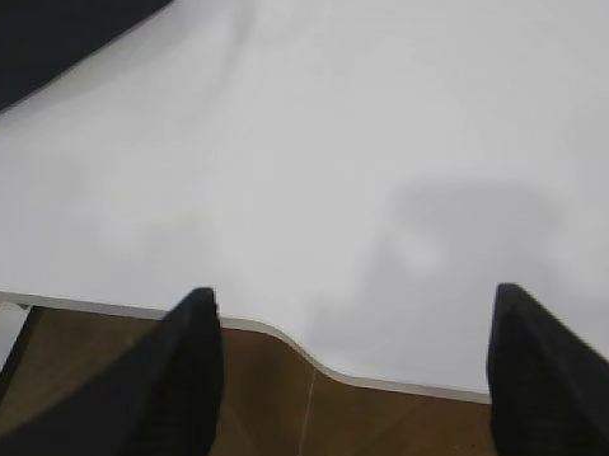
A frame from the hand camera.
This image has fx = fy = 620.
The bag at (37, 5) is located 423 mm from the end effector's fingertips.
